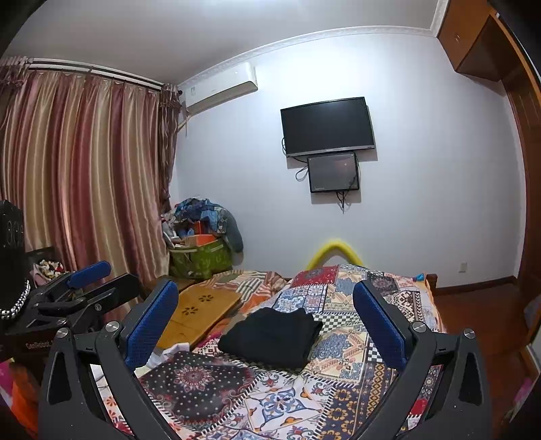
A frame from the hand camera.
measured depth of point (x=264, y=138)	1.8 metres
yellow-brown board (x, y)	(x=199, y=312)
